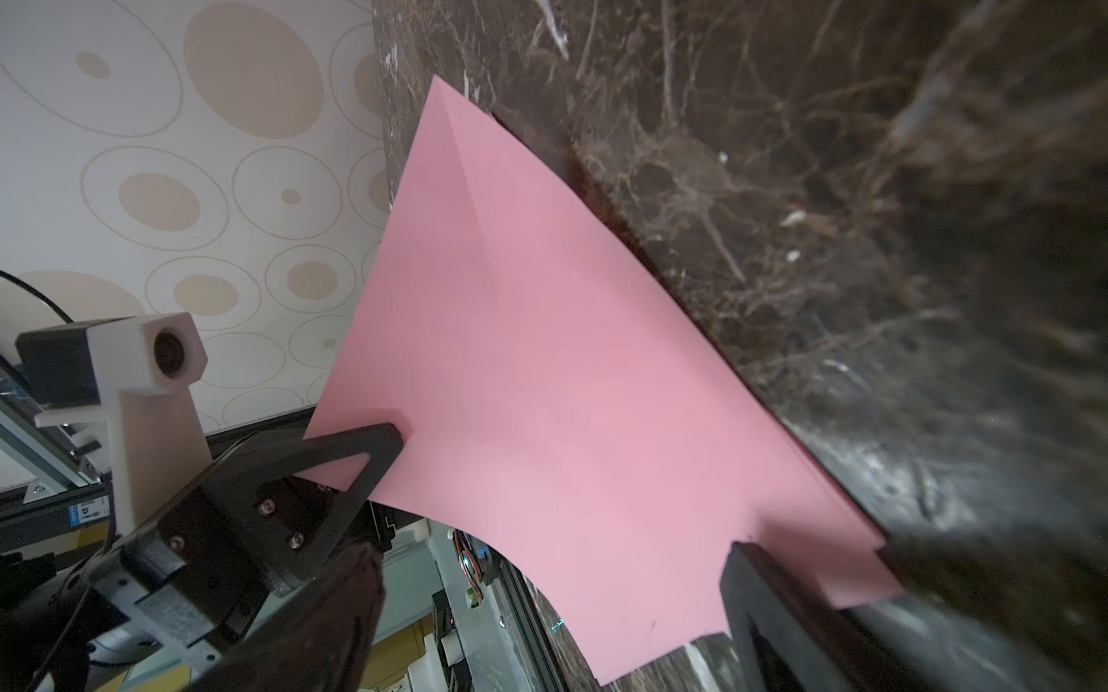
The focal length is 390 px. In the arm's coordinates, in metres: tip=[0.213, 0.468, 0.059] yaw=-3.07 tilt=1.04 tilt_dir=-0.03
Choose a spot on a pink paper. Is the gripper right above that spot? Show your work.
Pink paper: at (594, 448)
Spot straight below the gripper: (679, 497)
Error right in the image ≈ -0.039 m
Error up in the image ≈ -0.006 m (measured parallel to the ground, though from here the point appears above the landing spot)
Image right, in the arm's axes = (cos(yaw), sin(yaw)) = (cos(-3.07), sin(-3.07)) = (-0.997, -0.072)
Image up, in the arm's axes = (-sin(yaw), cos(yaw)) = (0.072, -0.997)
Move = error right × image right + error up × image up = -0.039 × (-0.997, -0.072) + (-0.006) × (0.072, -0.997) = (0.038, 0.009) m
Goal = tip + move = (0.213, 0.468) + (0.038, 0.009) = (0.251, 0.477) m
Distance to move = √(0.038² + 0.009²) = 0.039 m
Lined up (within 0.02 m)? 0.039 ≥ 0.02, so no
